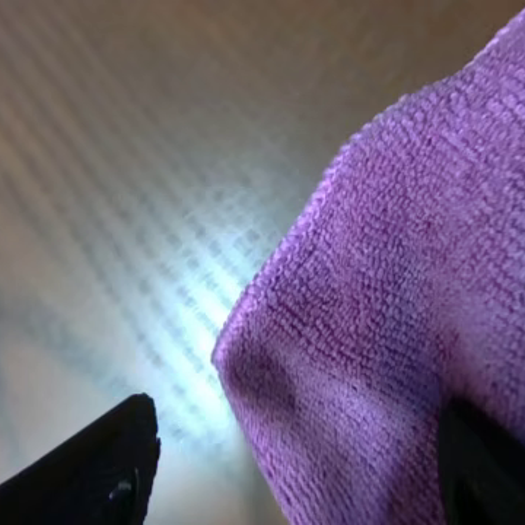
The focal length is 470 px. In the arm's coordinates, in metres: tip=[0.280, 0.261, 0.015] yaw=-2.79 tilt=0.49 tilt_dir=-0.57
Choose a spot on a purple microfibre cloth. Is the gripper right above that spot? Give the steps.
Purple microfibre cloth: pixel (514, 267)
Going straight down, the gripper lands at: (320, 400)
Offset right in the picture ≈ 0.041 m
Offset up in the picture ≈ 0.034 m
Picture right, in the arm's axes = (cos(yaw), sin(yaw)) = (cos(-2.79), sin(-2.79)) = (-0.939, -0.344)
Picture up, in the arm's axes = (-sin(yaw), cos(yaw)) = (0.344, -0.939)
Move = offset right · picture right + offset up · picture up = 0.041 · (-0.939, -0.344) + 0.034 · (0.344, -0.939) = (-0.027, -0.046) m
Target = tip + move = (0.280, 0.261) + (-0.027, -0.046) = (0.253, 0.215) m
Length of the move = √((-0.027)² + (-0.046)²) = 0.053 m
Lined up (within 0.02 m)? 0.053 ≥ 0.02, so no
